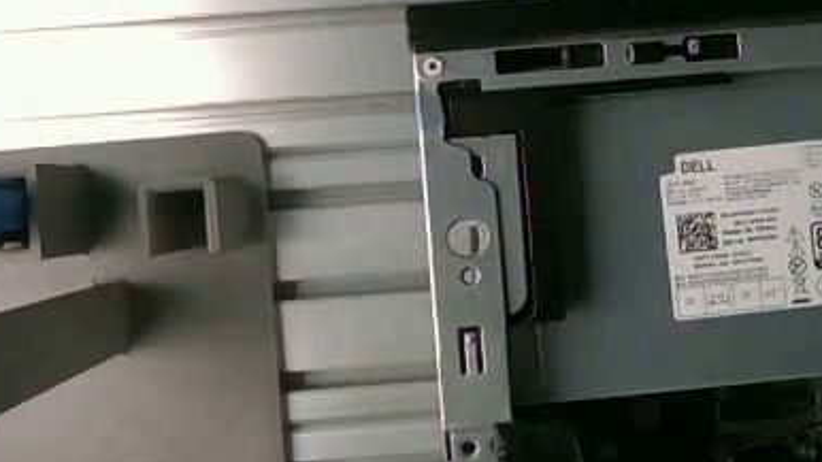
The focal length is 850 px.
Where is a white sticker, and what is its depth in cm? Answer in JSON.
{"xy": [776, 226], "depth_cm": 21.7}
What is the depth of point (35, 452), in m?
0.359
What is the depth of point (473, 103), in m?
0.206
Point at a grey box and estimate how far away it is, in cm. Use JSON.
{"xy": [620, 343], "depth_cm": 21.5}
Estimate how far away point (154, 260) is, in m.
0.365
